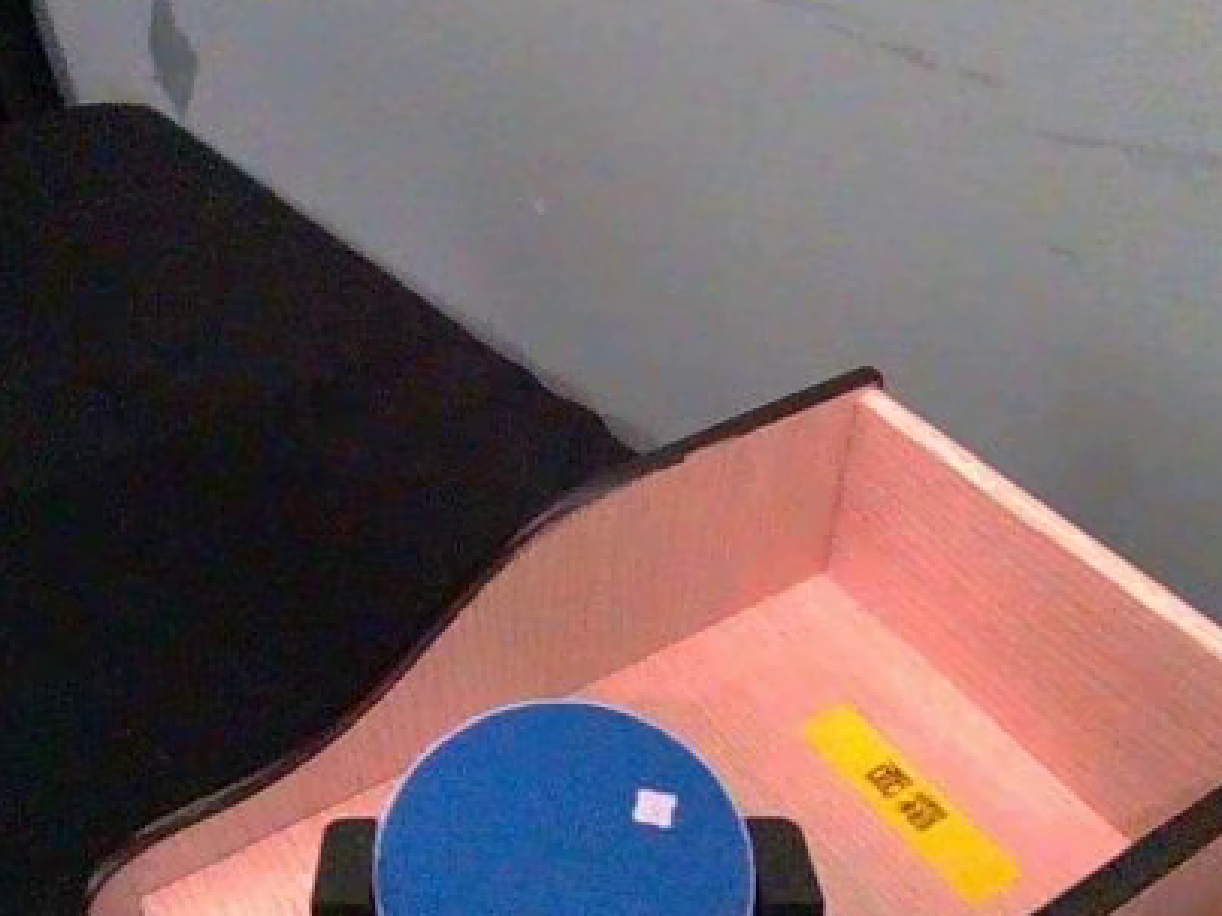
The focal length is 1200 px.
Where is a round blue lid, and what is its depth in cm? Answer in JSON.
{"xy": [567, 878], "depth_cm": 14.6}
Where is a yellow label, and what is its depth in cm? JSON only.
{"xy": [908, 799], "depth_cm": 24.0}
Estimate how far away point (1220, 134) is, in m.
0.243
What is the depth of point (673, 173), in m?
0.384
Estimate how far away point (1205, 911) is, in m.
0.199
